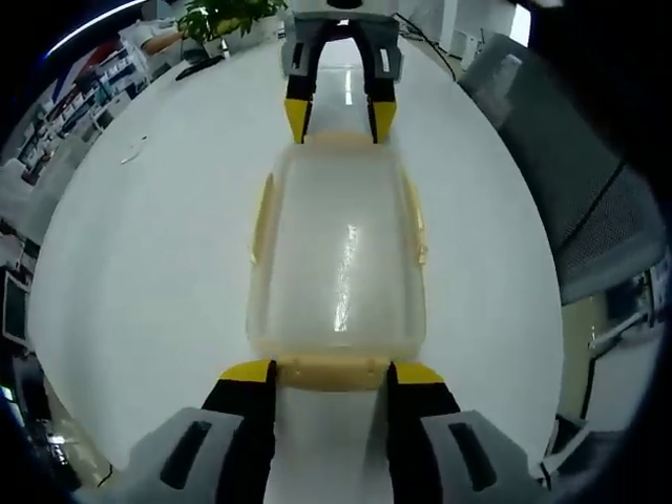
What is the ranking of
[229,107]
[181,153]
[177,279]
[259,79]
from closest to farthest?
[177,279] → [181,153] → [229,107] → [259,79]

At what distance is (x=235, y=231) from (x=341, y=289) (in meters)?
0.091

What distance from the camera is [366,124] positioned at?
7.92 inches

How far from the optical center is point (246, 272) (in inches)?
5.67

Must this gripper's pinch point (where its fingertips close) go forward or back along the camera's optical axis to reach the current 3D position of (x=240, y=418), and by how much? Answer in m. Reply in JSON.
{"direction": "back", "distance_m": 0.072}

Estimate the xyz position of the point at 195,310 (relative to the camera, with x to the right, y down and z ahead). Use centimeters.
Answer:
(-9.8, 3.6, 13.5)

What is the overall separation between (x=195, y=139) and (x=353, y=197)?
226mm

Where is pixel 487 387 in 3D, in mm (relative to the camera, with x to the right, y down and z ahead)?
(108, 89, 106)

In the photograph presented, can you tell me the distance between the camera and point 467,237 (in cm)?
14.8

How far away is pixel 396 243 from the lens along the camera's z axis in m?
0.148

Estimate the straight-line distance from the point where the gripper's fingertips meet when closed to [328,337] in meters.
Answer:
0.005

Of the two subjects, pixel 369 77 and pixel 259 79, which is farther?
pixel 259 79

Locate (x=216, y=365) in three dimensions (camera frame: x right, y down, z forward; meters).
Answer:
(-0.076, 0.070, 0.120)

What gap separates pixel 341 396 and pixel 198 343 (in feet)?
0.332

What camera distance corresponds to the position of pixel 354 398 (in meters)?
0.112

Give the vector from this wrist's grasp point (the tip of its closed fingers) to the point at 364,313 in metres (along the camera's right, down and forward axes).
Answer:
(0.022, -0.018, 0.007)

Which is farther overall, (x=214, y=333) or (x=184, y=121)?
(x=184, y=121)

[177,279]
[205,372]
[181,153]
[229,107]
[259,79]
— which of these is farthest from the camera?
[259,79]

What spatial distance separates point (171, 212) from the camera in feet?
0.556

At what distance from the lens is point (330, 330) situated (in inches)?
5.04

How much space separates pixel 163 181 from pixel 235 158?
0.100 meters

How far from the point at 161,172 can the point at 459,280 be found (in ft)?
1.076

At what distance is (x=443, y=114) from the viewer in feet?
0.706

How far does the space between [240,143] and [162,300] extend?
17.3 cm

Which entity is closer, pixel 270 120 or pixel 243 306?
pixel 243 306

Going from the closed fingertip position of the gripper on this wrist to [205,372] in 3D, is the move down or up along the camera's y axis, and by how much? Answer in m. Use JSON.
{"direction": "down", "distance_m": 0.026}

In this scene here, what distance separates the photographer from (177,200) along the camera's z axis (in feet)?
0.573
